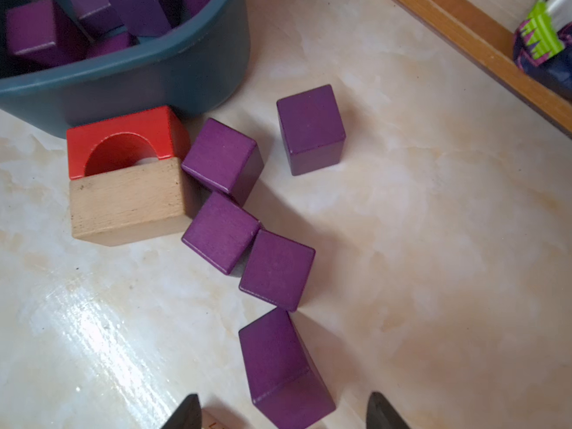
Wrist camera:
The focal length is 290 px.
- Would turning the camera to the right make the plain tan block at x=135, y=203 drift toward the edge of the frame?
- Yes
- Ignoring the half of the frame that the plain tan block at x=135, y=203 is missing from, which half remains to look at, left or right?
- Left
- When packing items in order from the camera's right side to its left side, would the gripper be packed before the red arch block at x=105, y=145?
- Yes
